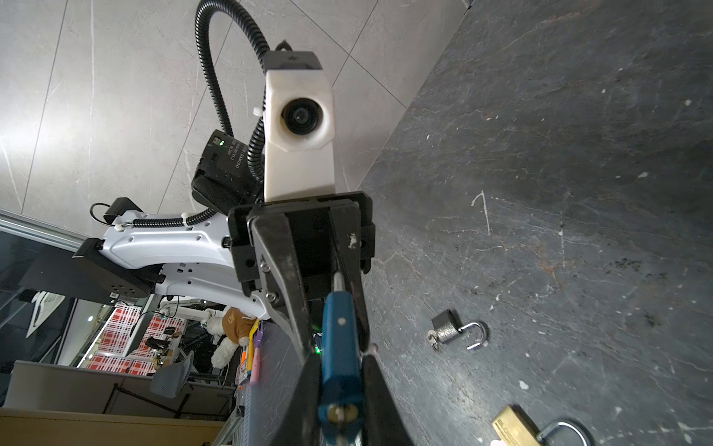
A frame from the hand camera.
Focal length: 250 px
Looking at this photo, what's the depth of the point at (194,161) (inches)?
25.3 inches
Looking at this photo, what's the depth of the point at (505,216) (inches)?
12.8 inches
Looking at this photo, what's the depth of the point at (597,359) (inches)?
8.4 inches
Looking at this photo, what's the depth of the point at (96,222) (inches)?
25.4 inches
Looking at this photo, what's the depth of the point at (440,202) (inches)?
16.9 inches
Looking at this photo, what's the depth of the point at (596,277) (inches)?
9.2 inches
